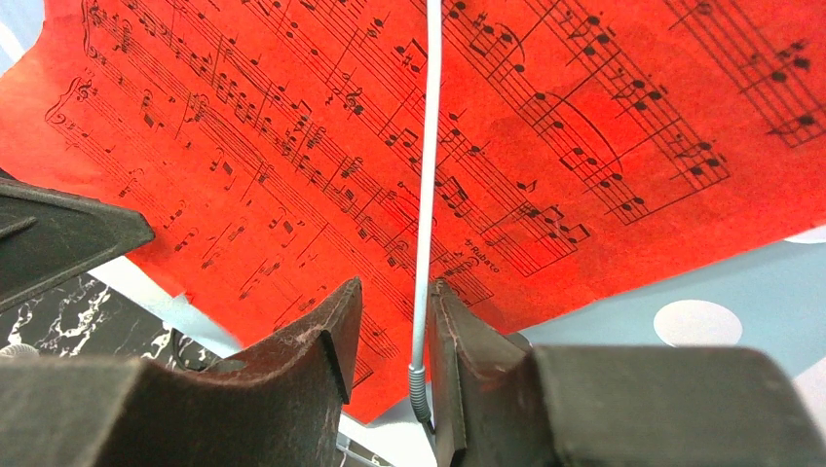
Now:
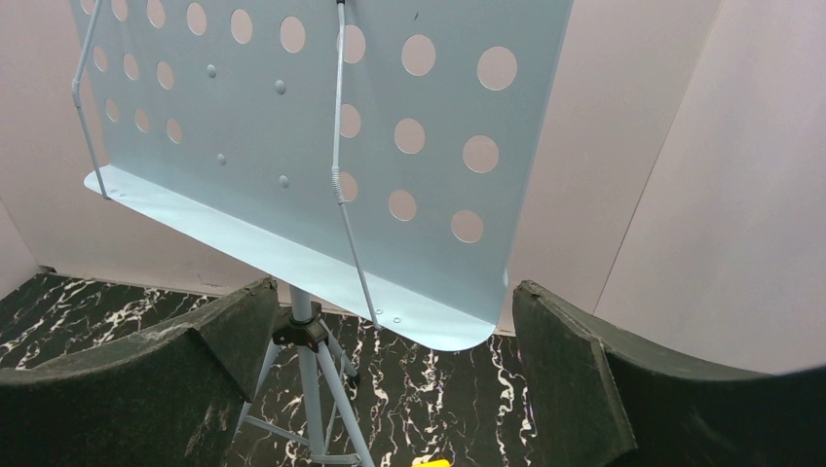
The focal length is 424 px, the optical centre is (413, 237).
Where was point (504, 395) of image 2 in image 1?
hidden
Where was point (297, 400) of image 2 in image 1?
hidden
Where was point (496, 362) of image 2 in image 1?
hidden
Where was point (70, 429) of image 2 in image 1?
on the gripper
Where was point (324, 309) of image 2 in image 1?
hidden
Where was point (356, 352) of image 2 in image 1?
hidden
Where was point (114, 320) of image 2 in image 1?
hidden
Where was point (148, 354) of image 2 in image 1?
on the gripper
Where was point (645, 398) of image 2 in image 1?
on the gripper
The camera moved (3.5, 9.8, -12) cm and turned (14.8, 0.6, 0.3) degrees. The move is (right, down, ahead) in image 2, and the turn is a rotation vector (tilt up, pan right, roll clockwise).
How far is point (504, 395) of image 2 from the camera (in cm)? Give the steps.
In image 1: hidden, so can't triangulate
Estimated depth ≈ 73.1 cm
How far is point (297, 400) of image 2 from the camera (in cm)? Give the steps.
In image 1: hidden, so can't triangulate
Estimated depth ≈ 69.7 cm
